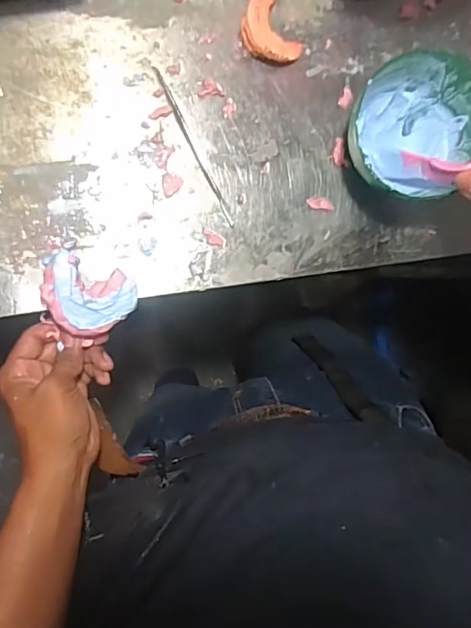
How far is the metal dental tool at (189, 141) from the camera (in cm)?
49.4
